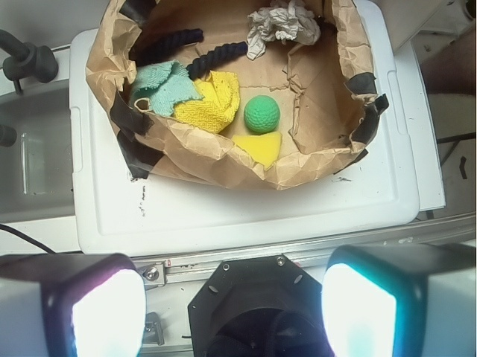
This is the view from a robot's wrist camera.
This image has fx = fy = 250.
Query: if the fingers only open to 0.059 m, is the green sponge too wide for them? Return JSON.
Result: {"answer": false}
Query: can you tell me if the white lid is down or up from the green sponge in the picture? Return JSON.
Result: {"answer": "down"}
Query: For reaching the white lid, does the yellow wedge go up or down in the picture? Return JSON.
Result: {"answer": "down"}
